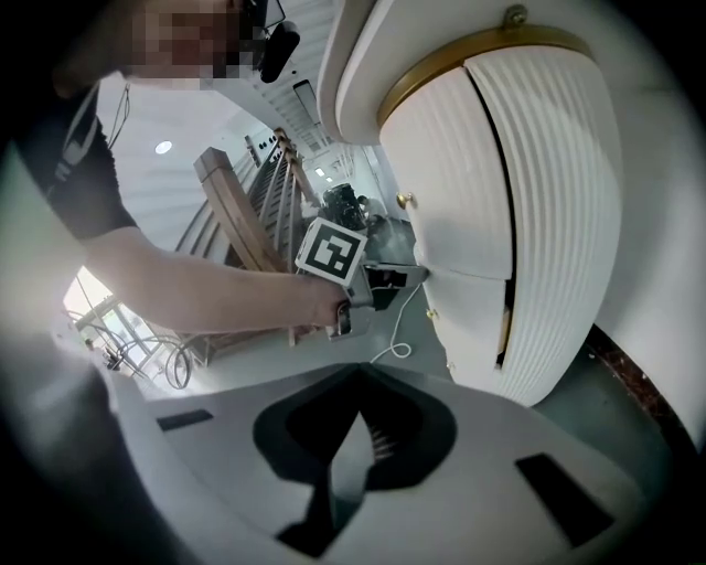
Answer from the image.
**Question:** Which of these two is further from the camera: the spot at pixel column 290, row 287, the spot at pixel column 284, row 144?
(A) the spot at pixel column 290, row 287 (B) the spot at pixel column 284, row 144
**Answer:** B

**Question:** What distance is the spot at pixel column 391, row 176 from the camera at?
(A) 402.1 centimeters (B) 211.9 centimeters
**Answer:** B

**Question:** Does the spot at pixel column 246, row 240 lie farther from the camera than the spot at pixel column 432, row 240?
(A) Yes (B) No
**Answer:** A

